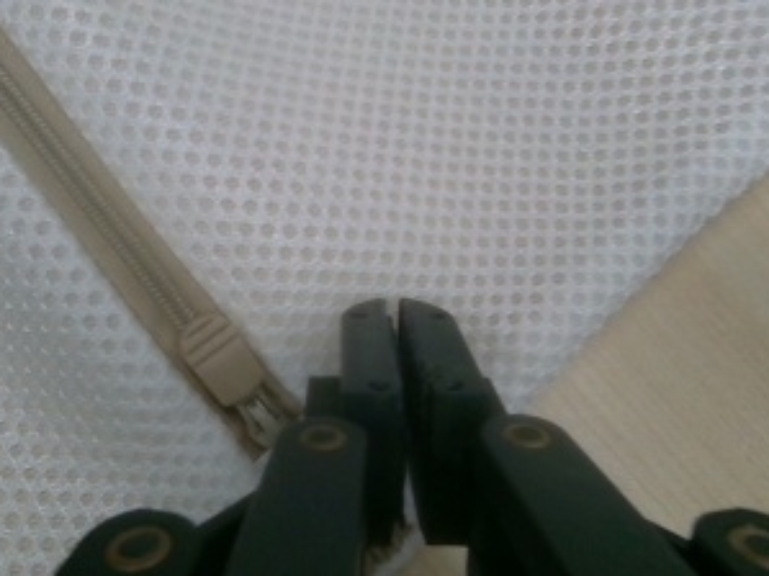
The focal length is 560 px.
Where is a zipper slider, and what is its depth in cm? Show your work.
Location: (222, 361)
Edges: (213, 396), (260, 361)
Span in pixels = √((260 − 213)² + (396 − 361)²) = 59 px
Real span ≈ 1.0 cm
Depth = focal length × real span / span in pixels = 560 × 1.0 / 59 = 9.5 cm
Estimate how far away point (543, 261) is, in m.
0.107
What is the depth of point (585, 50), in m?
0.124
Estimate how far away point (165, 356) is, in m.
0.097
